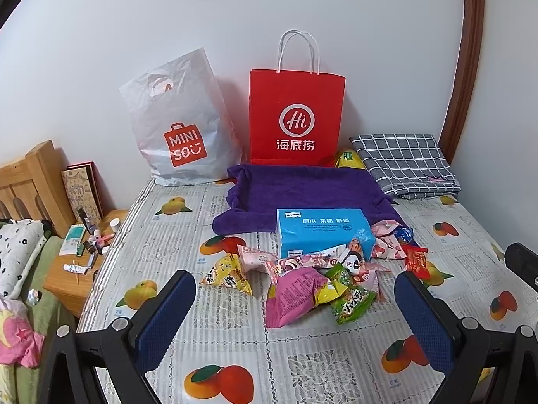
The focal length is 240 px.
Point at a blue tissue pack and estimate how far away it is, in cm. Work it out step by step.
Pixel: (323, 232)
Endpoints: (279, 232), (373, 234)
Size in pixels = sqrt((373 - 279)^2 + (234 - 232)^2) = 94 px
Actual size ≈ 15.3 cm
Distance from the camera = focal length * actual size / size in pixels = 240 * 15.3 / 94 = 39.1 cm
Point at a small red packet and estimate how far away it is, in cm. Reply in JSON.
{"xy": [416, 263], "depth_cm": 37.2}
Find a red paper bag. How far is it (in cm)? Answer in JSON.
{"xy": [296, 117], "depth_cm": 54.1}
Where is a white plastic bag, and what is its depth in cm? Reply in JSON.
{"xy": [180, 125], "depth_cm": 46.5}
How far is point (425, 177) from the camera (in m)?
0.63
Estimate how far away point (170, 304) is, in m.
0.08
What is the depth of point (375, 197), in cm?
53.7
